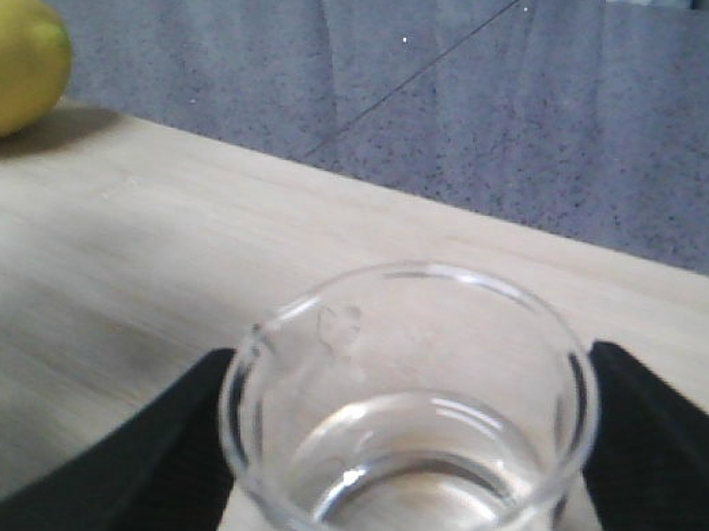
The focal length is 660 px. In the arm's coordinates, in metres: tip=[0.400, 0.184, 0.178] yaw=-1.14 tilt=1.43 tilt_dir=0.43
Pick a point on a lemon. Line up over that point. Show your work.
Lemon: at (23, 34)
Where the gripper would land: (427, 469)
Error right in the image: about -0.147 m
Error up in the image: about 0.174 m
Image right, in the arm's axes = (cos(yaw), sin(yaw)) = (cos(-1.14), sin(-1.14)) = (0.418, -0.909)
Image up, in the arm's axes = (-sin(yaw), cos(yaw)) = (0.909, 0.418)
Move = error right * image right + error up * image up = -0.147 * (0.418, -0.909) + 0.174 * (0.909, 0.418) = (0.097, 0.206) m
Target = tip + move = (0.400, 0.184) + (0.097, 0.206) = (0.497, 0.390) m
Length of the move = sqrt(0.097^2 + 0.206^2) = 0.228 m
Lined up already (within 0.02 m)? 0.228 >= 0.02, so no
